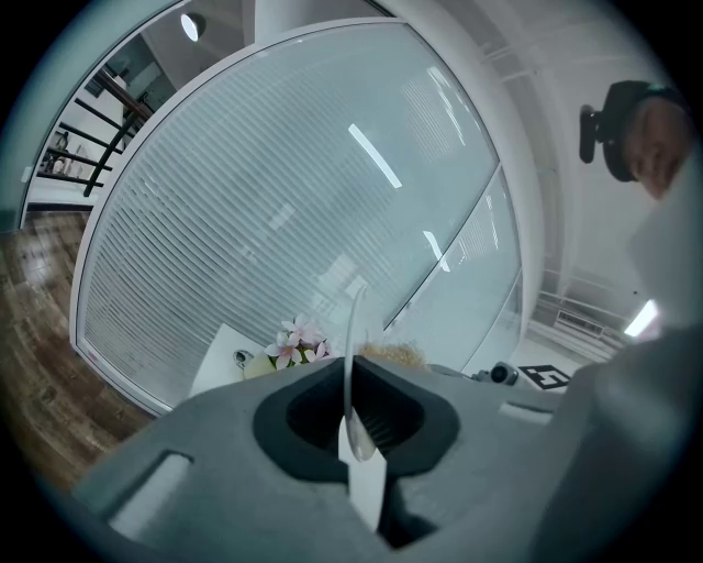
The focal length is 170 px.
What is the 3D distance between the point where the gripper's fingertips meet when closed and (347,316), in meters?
0.492

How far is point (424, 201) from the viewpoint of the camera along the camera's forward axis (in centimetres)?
59.6

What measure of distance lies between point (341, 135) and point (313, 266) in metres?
0.425

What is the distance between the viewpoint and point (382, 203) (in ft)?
1.757

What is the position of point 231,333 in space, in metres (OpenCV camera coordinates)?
(-0.317, 0.147, 0.371)

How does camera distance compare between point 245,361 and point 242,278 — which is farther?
point 242,278

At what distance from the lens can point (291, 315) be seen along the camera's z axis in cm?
51.7

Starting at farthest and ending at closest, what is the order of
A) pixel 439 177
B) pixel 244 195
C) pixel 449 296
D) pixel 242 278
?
pixel 449 296, pixel 439 177, pixel 242 278, pixel 244 195

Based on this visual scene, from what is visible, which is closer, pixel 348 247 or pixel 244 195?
pixel 244 195

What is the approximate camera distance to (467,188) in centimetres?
67.7

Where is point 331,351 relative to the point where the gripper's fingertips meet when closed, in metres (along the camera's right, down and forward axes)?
(-0.050, 0.099, 0.218)

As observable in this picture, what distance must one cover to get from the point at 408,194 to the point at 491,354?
6.454 feet

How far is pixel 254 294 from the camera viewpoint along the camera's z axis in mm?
455

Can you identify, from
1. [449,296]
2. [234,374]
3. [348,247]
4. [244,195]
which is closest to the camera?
[234,374]

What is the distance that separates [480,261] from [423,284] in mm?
510

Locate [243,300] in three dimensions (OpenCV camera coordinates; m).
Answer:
(-0.325, 0.068, 0.446)

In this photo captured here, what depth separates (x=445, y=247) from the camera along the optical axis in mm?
696

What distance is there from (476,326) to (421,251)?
0.866m

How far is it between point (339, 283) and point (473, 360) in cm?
149.0

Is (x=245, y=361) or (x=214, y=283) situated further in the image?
(x=214, y=283)

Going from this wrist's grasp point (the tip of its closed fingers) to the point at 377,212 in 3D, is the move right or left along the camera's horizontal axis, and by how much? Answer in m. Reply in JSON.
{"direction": "right", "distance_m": 0.080}

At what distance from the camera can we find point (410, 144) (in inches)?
20.10

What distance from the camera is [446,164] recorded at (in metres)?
0.594

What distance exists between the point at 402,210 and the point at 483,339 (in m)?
1.381

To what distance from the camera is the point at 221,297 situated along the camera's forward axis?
16.41 inches

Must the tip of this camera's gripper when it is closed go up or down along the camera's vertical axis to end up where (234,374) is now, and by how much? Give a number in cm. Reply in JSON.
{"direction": "down", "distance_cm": 14.9}

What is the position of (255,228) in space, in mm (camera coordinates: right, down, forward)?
(-266, -139, 412)
